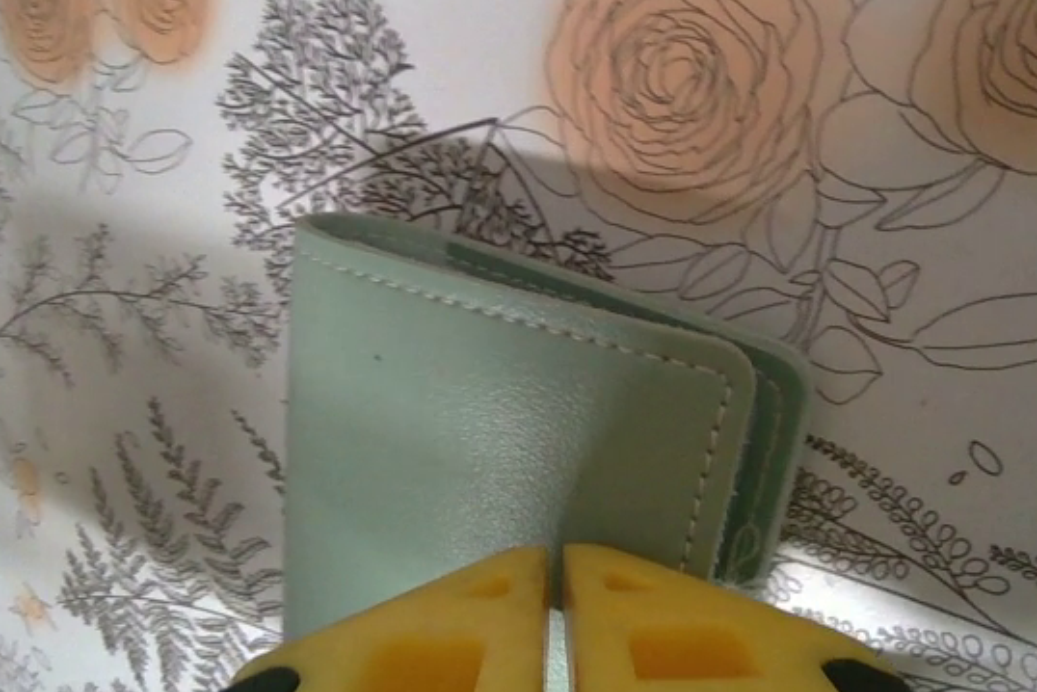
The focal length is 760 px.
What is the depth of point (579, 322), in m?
0.088
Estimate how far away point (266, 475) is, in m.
0.154
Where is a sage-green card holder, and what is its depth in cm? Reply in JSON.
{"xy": [492, 399], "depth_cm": 9.4}
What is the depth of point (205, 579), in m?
0.172
